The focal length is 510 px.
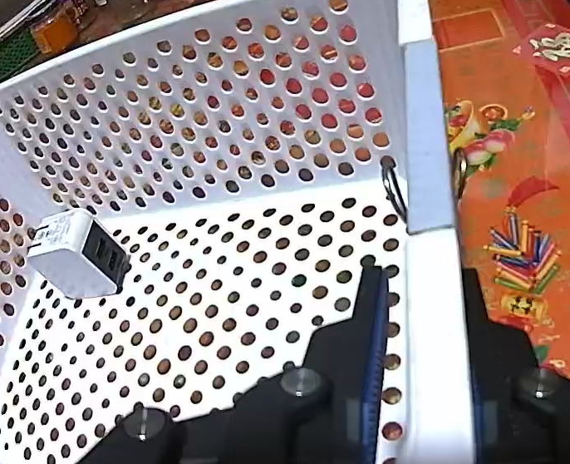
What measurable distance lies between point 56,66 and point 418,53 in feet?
0.704

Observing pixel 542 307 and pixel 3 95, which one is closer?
pixel 542 307

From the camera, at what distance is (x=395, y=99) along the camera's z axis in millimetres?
226

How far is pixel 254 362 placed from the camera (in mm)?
236

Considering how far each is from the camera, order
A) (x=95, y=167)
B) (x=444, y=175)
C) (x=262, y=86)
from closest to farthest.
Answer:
(x=444, y=175)
(x=262, y=86)
(x=95, y=167)

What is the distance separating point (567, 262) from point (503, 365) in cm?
16.1

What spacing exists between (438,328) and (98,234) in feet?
0.794

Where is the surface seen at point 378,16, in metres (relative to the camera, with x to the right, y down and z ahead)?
(0.037, -0.091, 0.199)

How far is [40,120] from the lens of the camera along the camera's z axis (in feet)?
0.960

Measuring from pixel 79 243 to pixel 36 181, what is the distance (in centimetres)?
9.3

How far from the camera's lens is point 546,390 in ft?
0.244

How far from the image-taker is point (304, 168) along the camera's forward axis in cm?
27.6

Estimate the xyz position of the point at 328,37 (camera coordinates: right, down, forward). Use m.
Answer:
(0.018, -0.087, 0.218)

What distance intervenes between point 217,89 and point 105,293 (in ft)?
0.464

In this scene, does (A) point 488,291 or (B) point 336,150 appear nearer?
(A) point 488,291

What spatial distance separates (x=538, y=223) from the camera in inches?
9.24

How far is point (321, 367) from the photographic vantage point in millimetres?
93

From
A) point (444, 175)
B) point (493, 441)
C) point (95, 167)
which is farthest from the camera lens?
point (95, 167)

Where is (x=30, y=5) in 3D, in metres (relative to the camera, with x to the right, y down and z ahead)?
(-0.432, -0.328, 0.688)

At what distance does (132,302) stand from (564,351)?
0.760 feet

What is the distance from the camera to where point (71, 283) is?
296mm

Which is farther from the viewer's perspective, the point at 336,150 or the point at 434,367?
the point at 336,150

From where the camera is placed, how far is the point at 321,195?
0.280m
